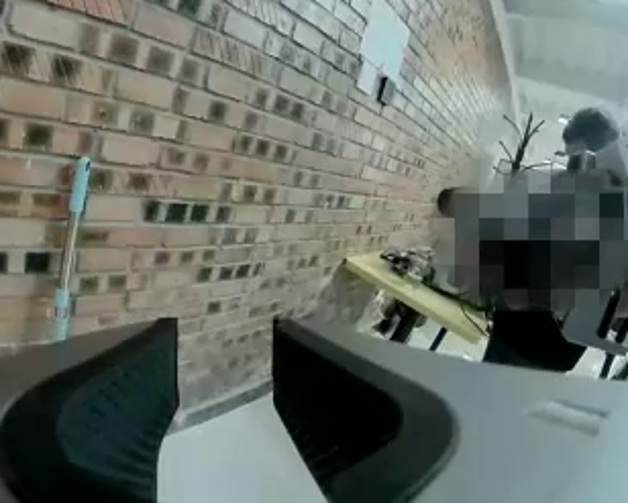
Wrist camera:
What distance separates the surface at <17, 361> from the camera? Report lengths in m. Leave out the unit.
0.049
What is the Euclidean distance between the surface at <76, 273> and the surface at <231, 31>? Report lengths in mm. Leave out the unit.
605
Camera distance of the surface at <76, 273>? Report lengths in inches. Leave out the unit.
20.0
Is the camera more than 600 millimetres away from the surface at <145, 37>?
No
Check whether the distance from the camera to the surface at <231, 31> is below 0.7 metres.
Yes
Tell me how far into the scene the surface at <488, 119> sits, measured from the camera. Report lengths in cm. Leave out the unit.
263.2
